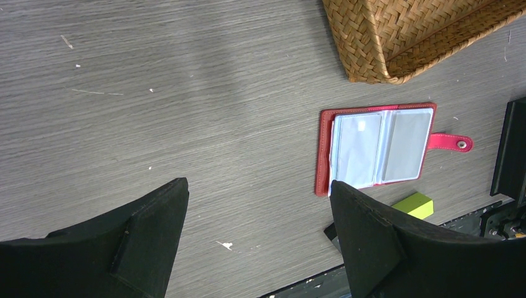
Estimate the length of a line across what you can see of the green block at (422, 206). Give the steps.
True span ≈ 4.0 cm
Endpoints: (404, 199), (433, 211)
Apparent span = √((433 − 404)² + (211 − 199)²) = 31 px
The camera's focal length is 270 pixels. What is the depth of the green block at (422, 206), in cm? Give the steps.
Distance = focal length × true span ÷ apparent span = 270 × 4.0 ÷ 31 = 34.8 cm
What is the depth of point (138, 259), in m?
0.089
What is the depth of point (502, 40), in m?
0.333
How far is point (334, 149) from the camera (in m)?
0.304
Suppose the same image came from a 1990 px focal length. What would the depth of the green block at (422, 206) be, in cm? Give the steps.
Distance = focal length × true span ÷ apparent span = 1990 × 4.0 ÷ 31 = 256.8 cm
